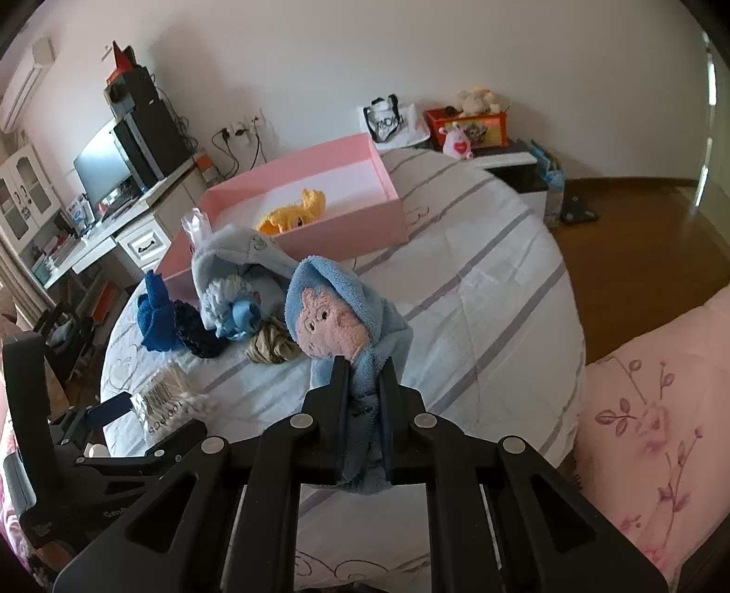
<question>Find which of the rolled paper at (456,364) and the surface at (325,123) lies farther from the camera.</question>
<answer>not visible</answer>
<question>Is the round table at (481,282) less than 300 mm away from where the picture was taken? (Y/N)</question>
<answer>Y</answer>
<question>Do you see a pink tray anywhere? (Y/N)</question>
<answer>Y</answer>
<question>Need depth of the yellow plush from the camera. In millimeters, please. No need to be exact.</question>
<answer>251 mm</answer>
